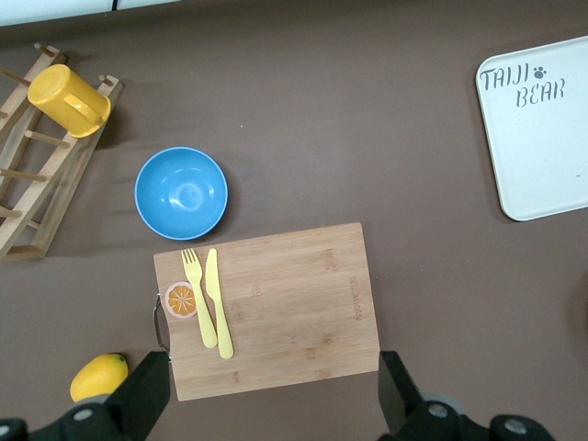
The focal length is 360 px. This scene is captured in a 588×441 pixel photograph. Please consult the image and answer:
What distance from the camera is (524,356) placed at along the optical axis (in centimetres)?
57.6

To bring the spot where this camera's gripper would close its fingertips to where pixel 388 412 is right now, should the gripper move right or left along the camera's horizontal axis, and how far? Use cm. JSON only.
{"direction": "right", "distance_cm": 4.5}

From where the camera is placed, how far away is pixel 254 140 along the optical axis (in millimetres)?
566

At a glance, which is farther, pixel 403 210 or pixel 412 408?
pixel 403 210

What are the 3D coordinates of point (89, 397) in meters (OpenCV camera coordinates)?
(-0.296, 0.247, 0.504)

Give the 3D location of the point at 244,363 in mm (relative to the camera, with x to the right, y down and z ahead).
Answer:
(-82, 219, 560)

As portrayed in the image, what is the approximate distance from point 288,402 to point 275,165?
0.38 m

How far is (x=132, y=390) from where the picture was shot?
119mm

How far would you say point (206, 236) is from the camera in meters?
0.57

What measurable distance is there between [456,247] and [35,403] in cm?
72.3

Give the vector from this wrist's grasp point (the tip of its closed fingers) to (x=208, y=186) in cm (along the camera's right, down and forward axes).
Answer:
(-12.7, -12.2, 38.7)

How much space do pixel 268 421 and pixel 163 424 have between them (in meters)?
0.17

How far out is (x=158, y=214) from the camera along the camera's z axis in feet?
1.75

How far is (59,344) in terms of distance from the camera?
56.8cm

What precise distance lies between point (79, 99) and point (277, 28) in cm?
31.2

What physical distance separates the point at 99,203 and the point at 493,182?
2.079 feet

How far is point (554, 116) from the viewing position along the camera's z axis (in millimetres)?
571

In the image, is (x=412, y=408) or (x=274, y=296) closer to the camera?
(x=412, y=408)

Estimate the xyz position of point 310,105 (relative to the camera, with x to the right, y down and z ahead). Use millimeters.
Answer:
(22, -190, 566)

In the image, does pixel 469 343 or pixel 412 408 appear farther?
pixel 469 343

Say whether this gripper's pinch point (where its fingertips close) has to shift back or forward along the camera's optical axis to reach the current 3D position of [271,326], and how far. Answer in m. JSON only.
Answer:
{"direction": "forward", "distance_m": 0.394}

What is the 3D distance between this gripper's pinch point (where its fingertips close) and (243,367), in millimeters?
434

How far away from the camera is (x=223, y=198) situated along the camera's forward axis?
0.53 meters

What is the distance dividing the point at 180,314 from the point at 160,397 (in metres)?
0.44

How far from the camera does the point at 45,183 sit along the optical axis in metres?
0.49
